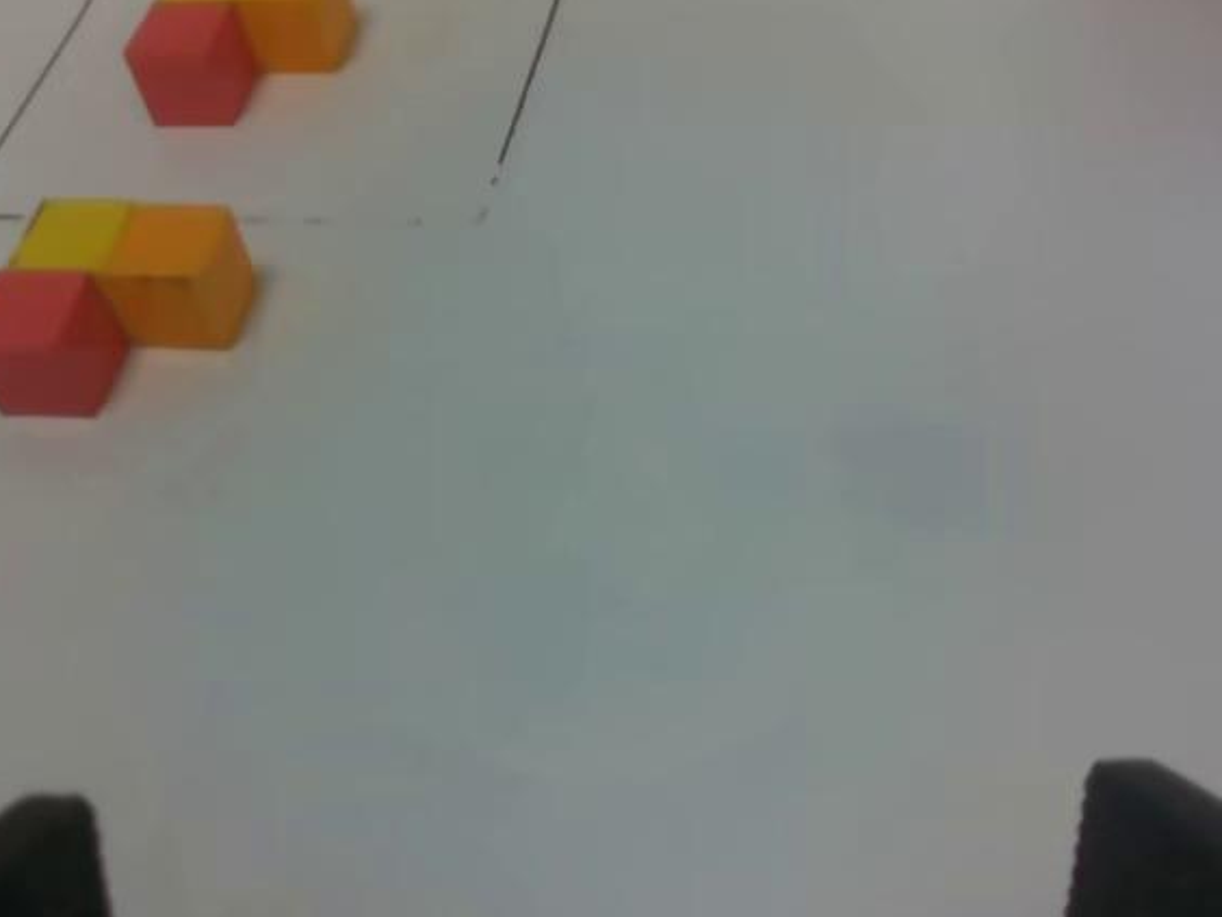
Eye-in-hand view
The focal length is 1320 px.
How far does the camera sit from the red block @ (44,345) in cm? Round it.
About 48 cm.
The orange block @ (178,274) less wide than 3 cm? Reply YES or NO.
NO.
